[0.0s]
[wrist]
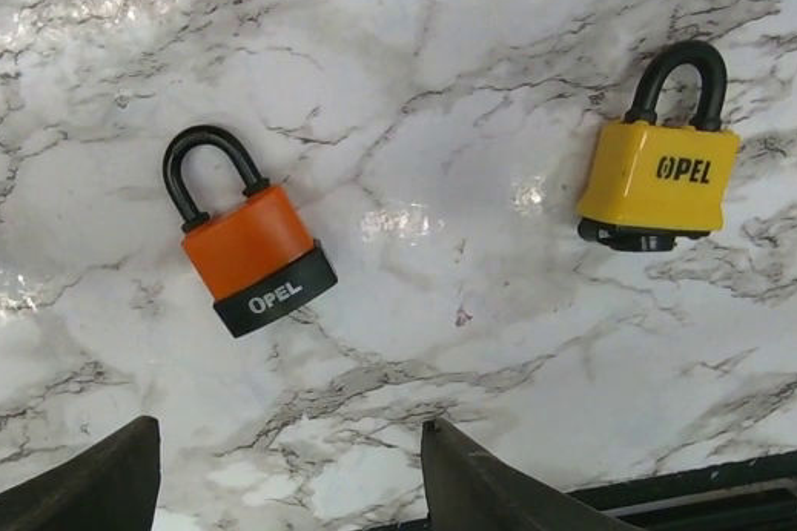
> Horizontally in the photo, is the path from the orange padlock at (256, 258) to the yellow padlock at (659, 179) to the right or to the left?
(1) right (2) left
(1) right
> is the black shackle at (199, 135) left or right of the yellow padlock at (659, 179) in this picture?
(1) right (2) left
(2) left
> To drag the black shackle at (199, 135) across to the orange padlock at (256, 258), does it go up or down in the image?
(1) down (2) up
(1) down
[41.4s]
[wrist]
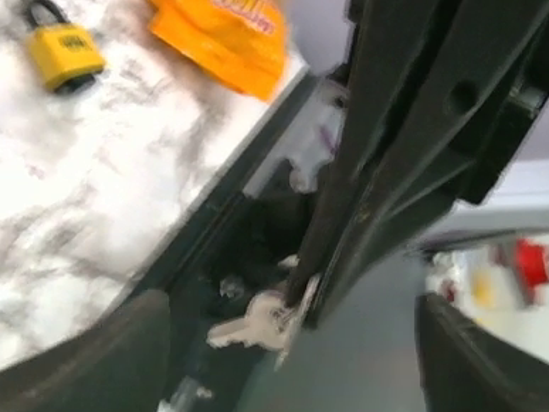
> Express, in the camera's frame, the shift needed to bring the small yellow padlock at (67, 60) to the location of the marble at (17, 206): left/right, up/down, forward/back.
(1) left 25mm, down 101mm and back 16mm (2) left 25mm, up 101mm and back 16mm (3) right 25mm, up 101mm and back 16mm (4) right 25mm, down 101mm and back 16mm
(1) left 25mm, down 101mm and back 16mm
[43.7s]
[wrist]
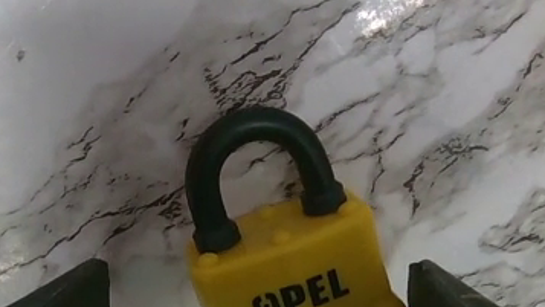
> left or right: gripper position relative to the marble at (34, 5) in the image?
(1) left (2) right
(2) right
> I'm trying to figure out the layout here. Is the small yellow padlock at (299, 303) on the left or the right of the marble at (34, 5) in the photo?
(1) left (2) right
(2) right
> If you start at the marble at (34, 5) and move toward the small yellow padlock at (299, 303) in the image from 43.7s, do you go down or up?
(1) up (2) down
(2) down
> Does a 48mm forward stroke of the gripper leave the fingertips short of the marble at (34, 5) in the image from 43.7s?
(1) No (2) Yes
(1) No
